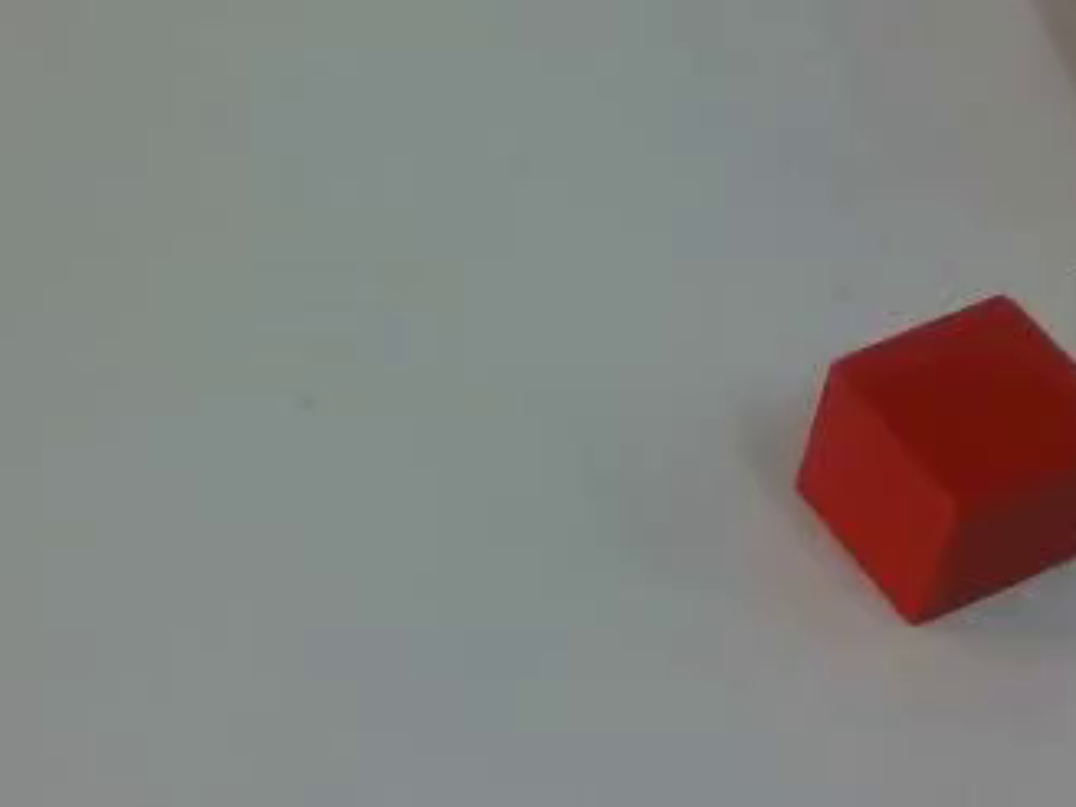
Width of the red cube greater than 8 centimeters? nope
